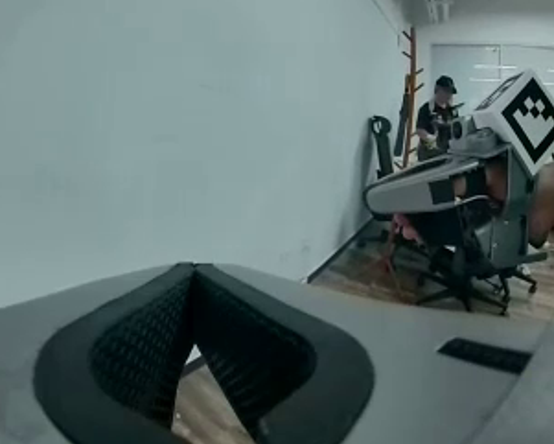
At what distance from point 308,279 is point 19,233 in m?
1.632

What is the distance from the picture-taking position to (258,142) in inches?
40.62

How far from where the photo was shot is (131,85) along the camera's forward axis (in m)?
0.542

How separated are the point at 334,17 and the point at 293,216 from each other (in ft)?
3.707

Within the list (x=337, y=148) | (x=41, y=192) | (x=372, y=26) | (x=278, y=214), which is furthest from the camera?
(x=372, y=26)

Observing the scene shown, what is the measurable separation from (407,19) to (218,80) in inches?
151.48

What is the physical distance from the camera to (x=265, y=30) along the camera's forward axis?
0.887 meters

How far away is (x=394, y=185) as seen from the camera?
25.2 centimetres

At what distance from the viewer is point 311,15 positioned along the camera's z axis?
1131 mm

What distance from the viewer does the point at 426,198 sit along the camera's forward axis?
245 millimetres

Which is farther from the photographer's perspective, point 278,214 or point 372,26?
point 372,26

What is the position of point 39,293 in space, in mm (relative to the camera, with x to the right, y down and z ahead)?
(-531, 215, 525)

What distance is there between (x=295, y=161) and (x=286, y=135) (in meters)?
0.160

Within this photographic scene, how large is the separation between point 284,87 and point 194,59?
500 mm

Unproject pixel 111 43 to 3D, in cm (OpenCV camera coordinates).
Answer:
(-36.2, -39.3, 45.7)

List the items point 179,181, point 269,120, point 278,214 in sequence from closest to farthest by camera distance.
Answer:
point 179,181 → point 269,120 → point 278,214

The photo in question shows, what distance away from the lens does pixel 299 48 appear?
1.101m

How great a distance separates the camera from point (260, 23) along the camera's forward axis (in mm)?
850

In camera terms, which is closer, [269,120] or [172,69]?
[172,69]

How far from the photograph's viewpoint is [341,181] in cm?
191.1

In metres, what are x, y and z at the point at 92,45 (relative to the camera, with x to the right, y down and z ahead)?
(-0.389, -0.371, 0.424)

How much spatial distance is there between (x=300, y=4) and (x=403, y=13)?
9.638ft

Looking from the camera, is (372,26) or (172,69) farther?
(372,26)
